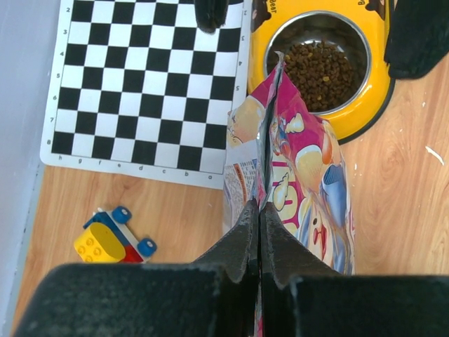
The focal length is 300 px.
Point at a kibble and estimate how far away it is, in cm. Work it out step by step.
Pixel: (320, 71)
Edge pixels: (303, 43), (340, 104)
Apparent size = √((340 − 303)² + (104 − 43)²) = 71 px
Real size ≈ 10.3 cm
Distance = focal length × real size ÷ apparent size = 300 × 10.3 ÷ 71 = 43.5 cm
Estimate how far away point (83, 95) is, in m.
0.494
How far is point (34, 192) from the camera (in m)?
0.505
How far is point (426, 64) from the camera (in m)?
0.069
